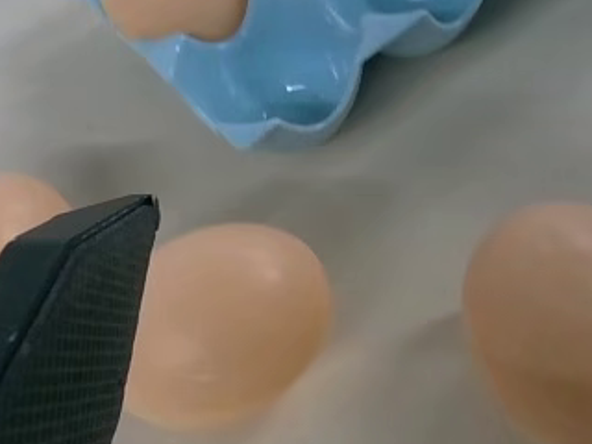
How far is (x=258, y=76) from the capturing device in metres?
0.204

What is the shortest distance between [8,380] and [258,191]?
0.140 m

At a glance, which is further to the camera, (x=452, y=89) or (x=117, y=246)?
(x=452, y=89)

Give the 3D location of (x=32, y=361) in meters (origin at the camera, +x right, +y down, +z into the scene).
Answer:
(-0.023, 0.012, 0.067)

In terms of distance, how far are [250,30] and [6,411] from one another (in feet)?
0.500

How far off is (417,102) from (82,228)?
138 millimetres

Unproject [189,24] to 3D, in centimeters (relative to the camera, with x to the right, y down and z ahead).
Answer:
(-2.9, -5.5, 20.1)

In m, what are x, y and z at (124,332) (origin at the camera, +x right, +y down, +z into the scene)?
(-0.021, 0.013, 0.092)

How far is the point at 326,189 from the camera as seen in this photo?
0.193 metres

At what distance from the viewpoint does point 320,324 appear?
150 mm

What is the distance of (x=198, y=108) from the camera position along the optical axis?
19.3 cm

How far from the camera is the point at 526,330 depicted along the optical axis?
123 mm

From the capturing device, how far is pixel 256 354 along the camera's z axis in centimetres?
14.3

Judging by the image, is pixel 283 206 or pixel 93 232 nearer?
pixel 93 232

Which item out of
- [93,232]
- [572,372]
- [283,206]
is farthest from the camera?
[283,206]

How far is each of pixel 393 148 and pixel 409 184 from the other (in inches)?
0.58

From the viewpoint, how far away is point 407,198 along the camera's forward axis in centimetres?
18.1

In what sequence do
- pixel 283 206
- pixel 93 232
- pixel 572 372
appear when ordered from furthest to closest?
pixel 283 206 → pixel 572 372 → pixel 93 232

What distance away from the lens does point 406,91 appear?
0.683 ft

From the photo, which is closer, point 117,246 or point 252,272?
point 117,246

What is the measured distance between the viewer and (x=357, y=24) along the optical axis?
199mm

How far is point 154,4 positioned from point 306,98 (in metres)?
0.048

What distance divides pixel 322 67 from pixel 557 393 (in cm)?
10.9
